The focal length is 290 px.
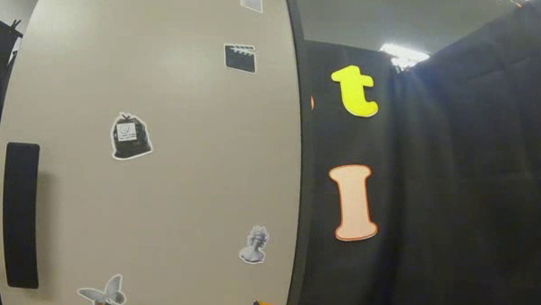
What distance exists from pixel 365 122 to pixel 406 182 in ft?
0.961

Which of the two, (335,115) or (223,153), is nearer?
(223,153)

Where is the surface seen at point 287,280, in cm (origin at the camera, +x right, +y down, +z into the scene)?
(3.1, 18.3, 33.9)

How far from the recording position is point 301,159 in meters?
0.374

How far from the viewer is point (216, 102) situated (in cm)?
31.2

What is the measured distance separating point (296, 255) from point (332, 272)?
621 millimetres

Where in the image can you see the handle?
[21,214]

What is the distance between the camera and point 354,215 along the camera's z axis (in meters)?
0.935

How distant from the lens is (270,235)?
0.331 metres

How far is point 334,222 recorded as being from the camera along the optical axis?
0.919 m

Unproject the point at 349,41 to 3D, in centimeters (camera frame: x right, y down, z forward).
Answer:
(64.6, -91.9, 195.1)

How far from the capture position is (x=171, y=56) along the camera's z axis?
28.8 cm

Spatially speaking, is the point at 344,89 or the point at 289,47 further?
the point at 344,89

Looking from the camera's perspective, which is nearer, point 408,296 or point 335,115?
point 408,296

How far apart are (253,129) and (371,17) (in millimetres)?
2311

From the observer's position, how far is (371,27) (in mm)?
2020

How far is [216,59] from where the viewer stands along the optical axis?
32.2cm

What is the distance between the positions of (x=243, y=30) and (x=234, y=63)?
64 millimetres
